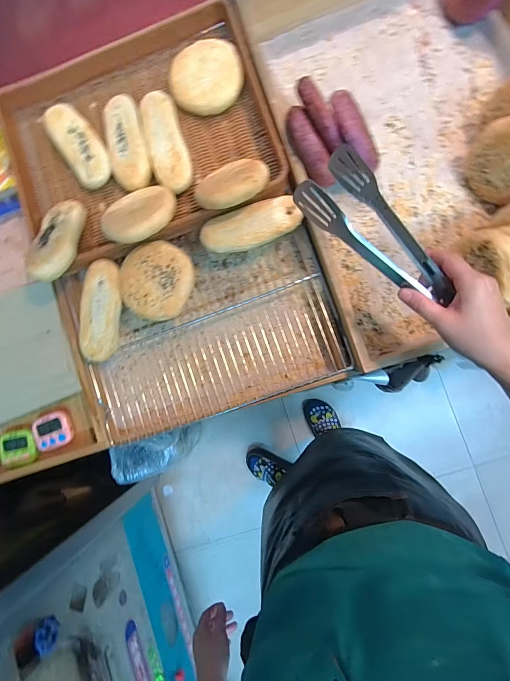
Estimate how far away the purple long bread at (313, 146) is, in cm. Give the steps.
Endpoints: (288, 110), (330, 186)
Actual size ≈ 12.4 cm
Apparent size = √((330 - 288)² + (186 - 110)²) = 87 px
Focal length ≈ 340 px
Depth = focal length · actual size / apparent size = 340 · 12.4 / 87 = 48.5 cm
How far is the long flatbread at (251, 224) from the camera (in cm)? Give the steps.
Endpoints: (202, 245), (299, 208)
Actual size ≈ 15.3 cm
Apparent size = √((299 - 202)² + (245 - 208)²) = 104 px
Depth = focal length · actual size / apparent size = 340 · 15.3 / 104 = 50.0 cm
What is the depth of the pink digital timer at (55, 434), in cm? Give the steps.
Endpoints: (33, 437), (72, 424)
Actual size ≈ 7.1 cm
Apparent size = √((72 - 33)² + (437 - 424)²) = 41 px
Depth = focal length · actual size / apparent size = 340 · 7.1 / 41 = 58.9 cm
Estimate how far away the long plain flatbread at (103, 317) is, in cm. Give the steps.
Endpoints: (104, 259), (97, 363)
Actual size ≈ 16.0 cm
Apparent size = √((104 - 97)² + (363 - 259)²) = 104 px
Depth = focal length · actual size / apparent size = 340 · 16.0 / 104 = 52.3 cm
